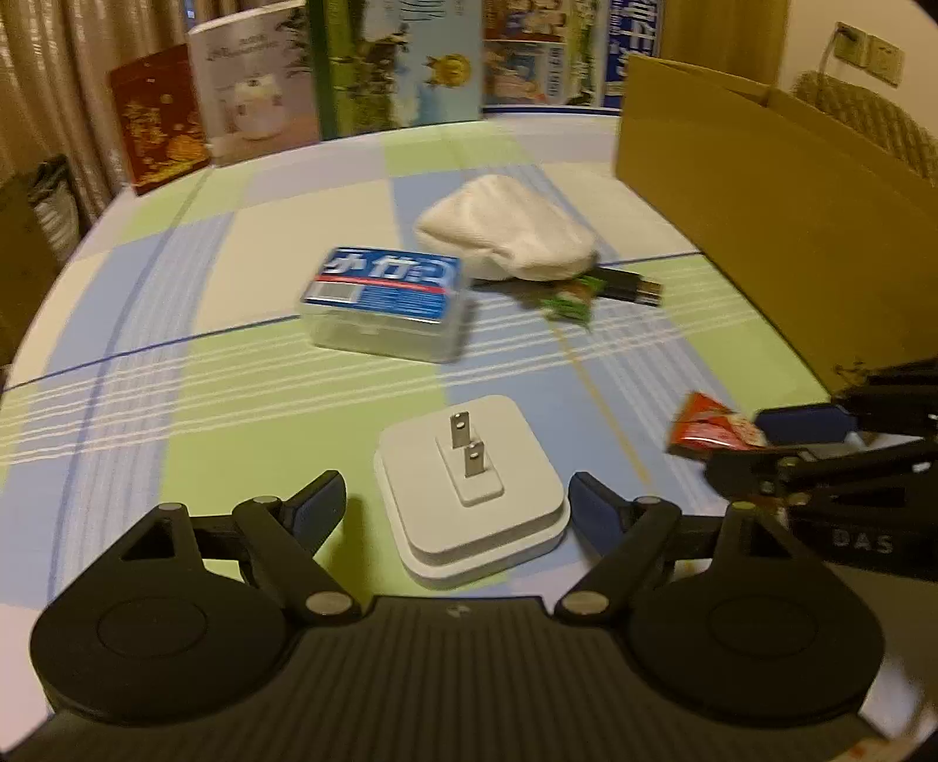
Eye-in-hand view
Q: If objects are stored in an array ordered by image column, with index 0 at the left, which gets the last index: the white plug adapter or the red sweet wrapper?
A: the red sweet wrapper
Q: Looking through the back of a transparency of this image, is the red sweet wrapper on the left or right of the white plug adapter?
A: left
